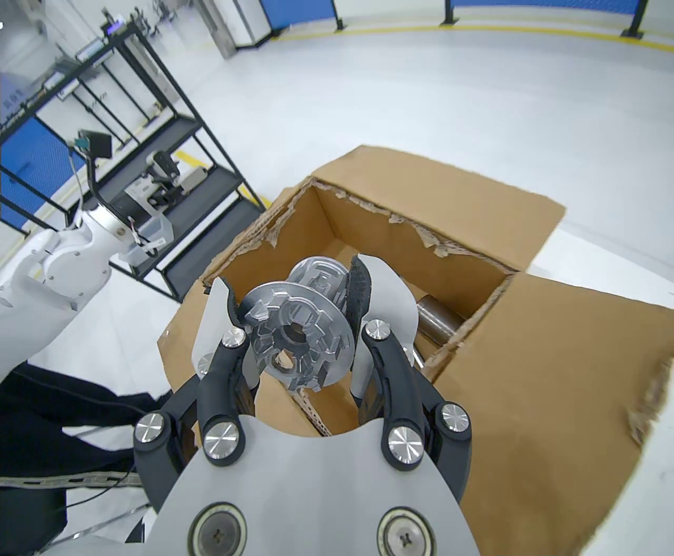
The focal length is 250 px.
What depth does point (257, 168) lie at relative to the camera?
6.758ft

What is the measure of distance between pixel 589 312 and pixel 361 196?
260 mm

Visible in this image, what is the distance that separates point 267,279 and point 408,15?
138.13 inches

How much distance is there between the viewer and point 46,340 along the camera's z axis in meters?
0.345

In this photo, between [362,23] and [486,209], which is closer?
[486,209]

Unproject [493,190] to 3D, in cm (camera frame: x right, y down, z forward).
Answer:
(20.7, -9.8, 28.9)

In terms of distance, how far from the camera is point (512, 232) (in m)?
0.248

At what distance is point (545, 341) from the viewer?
7.22 inches

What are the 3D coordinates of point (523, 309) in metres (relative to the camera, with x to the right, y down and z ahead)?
(0.171, 0.032, 0.202)

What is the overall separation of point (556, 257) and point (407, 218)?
0.271m

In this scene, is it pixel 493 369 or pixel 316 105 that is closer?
pixel 493 369

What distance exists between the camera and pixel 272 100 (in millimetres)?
2609

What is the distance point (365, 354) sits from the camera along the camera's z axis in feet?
0.281

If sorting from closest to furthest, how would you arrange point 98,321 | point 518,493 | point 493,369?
point 518,493 < point 493,369 < point 98,321

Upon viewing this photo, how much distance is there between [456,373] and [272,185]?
1.879 meters

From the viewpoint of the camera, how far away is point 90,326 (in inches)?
70.12

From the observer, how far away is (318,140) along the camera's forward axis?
1.957m

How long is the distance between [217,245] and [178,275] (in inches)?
11.54

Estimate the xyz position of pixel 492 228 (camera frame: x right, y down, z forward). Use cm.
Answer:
(18.1, -4.6, 25.6)

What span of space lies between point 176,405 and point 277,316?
0.047 meters

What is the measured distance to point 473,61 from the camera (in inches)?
70.65

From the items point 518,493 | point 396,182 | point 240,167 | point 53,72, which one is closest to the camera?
point 518,493
